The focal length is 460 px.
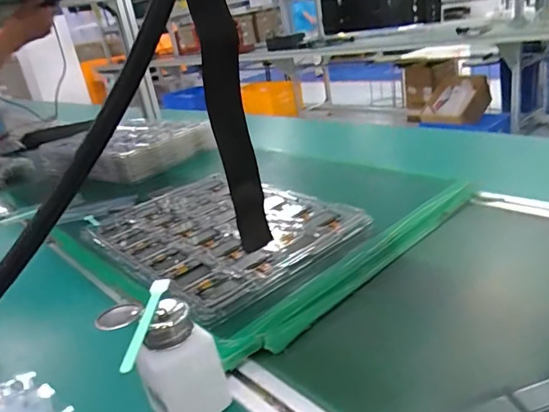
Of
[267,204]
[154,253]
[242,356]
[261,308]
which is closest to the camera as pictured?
[242,356]

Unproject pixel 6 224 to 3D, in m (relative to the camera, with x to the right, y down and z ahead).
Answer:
(-0.494, 0.035, 0.845)

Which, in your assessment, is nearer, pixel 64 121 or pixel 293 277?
pixel 293 277

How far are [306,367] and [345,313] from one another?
0.078 m

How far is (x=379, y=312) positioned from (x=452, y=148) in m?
0.734

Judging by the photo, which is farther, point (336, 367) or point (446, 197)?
point (446, 197)

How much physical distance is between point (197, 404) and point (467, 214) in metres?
0.452

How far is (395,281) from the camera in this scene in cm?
53.6

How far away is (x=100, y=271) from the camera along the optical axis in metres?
0.628

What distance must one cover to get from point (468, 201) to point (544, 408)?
1.172 ft

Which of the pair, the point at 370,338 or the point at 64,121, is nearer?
the point at 370,338

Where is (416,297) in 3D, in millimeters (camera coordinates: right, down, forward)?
(164, 106, 527)

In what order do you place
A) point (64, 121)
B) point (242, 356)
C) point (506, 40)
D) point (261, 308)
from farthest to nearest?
point (506, 40)
point (64, 121)
point (261, 308)
point (242, 356)

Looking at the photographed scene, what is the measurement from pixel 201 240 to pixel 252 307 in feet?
0.569

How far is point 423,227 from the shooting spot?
601 mm

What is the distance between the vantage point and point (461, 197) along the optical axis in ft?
2.144

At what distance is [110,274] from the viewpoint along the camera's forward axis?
1.995 ft

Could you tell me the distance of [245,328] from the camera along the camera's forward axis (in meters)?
0.453

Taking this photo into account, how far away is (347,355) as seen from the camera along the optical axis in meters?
0.462

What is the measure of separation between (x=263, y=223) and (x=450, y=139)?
0.920 m

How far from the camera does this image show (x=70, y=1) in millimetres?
1100

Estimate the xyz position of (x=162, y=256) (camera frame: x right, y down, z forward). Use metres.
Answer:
(-0.145, 0.066, 0.595)

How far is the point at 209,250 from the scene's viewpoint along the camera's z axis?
1.942ft
